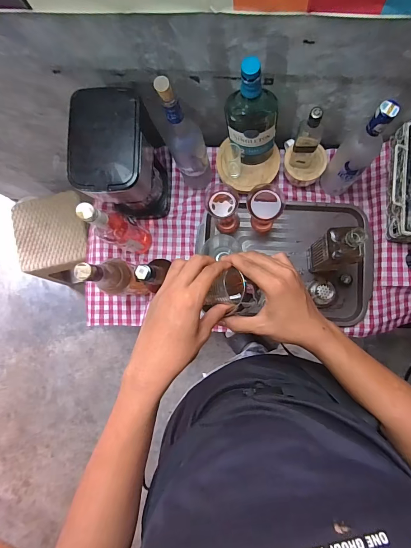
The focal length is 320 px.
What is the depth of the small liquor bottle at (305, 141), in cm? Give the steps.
Endpoints: (320, 107), (294, 167)
Actual span ≈ 13.7 cm
Span in pixels = √((320 − 294)² + (167 − 107)²) = 65 px
Distance from the camera = focal length × actual span ÷ span in pixels = 320 × 13.7 ÷ 65 = 67.4 cm
